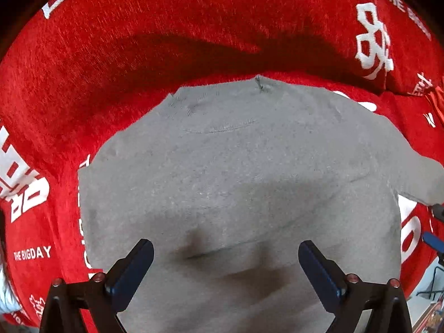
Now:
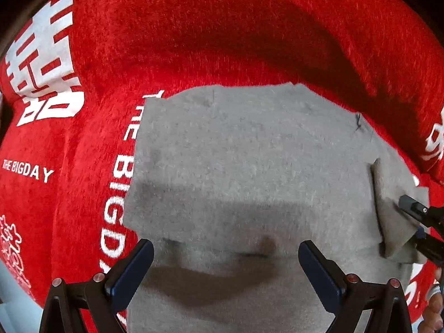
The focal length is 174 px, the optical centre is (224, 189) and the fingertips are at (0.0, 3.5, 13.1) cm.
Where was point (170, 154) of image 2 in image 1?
[100, 209]
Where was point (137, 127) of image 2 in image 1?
[79, 197]
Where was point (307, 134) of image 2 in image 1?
[199, 135]
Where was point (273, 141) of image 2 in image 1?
[165, 160]
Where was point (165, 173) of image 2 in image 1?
[100, 224]
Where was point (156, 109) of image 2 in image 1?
[84, 179]
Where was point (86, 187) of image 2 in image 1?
[72, 250]
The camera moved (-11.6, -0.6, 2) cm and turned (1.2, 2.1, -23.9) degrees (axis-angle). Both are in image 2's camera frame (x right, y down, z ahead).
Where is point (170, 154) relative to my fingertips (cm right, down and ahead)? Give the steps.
Match in image 1: (100, 209)
Lens distortion: too large to triangulate
Depth: about 16.0 cm
Right of the camera: about -5.1 cm
Down from the camera: about -3.3 cm
Offset = (right, down, depth) - fingertips = (-5.1, -3.3, 16.0) - (0.0, 3.5, 13.1) = (-5.1, -6.8, 2.9) cm
Between the fingers? no
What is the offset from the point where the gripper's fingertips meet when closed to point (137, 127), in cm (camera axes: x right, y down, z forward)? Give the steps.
Match in image 1: (79, 197)
Lens distortion: too large to triangulate
Depth: about 18.4 cm
Right of the camera: about -10.6 cm
Down from the camera: about -7.5 cm
Offset = (right, down, depth) - fingertips = (-10.6, -7.5, 18.4) - (0.0, 3.5, 13.1) = (-10.6, -11.0, 5.3) cm
Between the fingers? no
